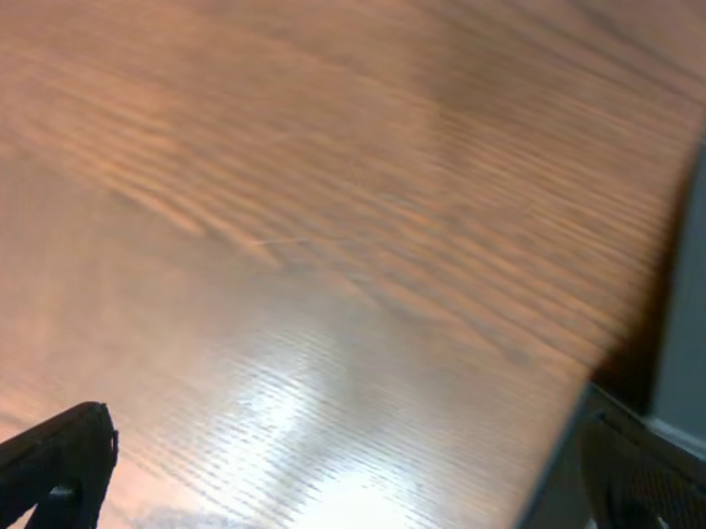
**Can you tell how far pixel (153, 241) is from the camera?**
Its depth is about 34.3 centimetres.

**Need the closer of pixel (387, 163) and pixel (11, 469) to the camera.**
I'd say pixel (11, 469).

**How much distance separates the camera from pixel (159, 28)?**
About 33.6 centimetres from the camera.

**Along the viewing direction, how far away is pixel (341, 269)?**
32.9 centimetres from the camera.

